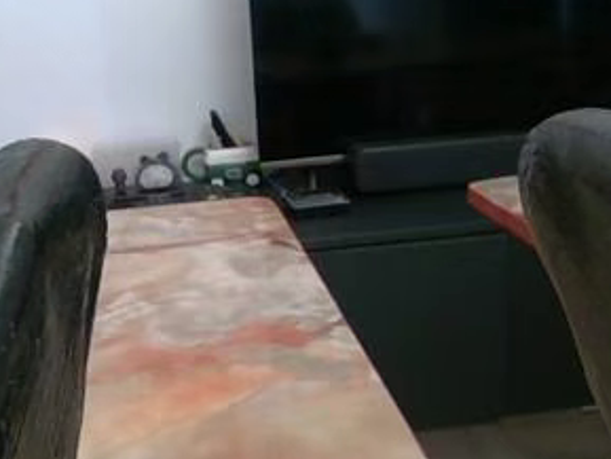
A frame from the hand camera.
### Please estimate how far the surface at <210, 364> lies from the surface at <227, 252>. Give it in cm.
23.4 cm

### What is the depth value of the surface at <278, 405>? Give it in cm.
50.5 cm

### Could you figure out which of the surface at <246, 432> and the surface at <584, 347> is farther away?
The surface at <246, 432>

